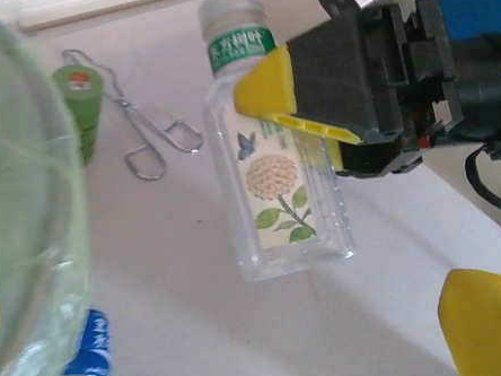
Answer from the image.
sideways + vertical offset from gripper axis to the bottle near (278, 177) Right by 1.2 in and down by 1.6 in
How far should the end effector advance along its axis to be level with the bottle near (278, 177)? 4.5 in
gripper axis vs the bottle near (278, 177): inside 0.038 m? Nope
